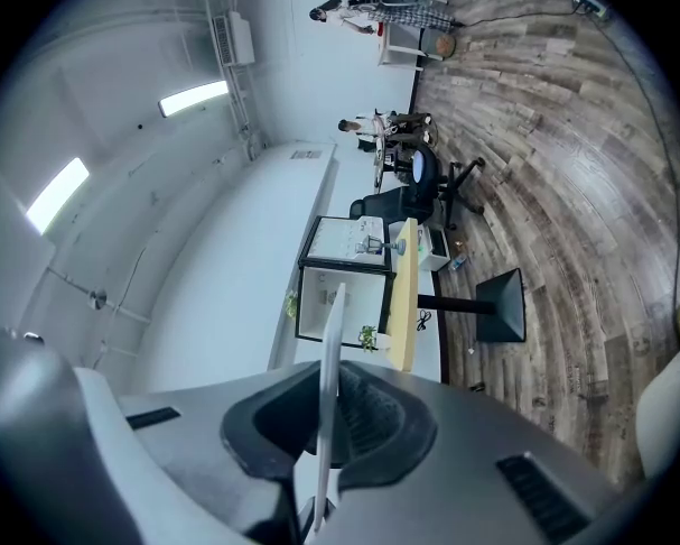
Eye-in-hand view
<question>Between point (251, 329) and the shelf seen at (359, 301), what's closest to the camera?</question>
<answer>the shelf seen at (359, 301)</answer>
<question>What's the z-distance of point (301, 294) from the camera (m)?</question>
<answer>0.829 m</answer>
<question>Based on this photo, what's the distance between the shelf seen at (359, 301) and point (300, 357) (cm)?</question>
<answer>68.0 cm</answer>
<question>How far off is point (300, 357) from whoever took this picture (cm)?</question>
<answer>122.8 cm</answer>
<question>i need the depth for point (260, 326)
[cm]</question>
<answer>122.3 cm</answer>
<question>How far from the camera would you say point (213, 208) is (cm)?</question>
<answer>198.0 cm</answer>
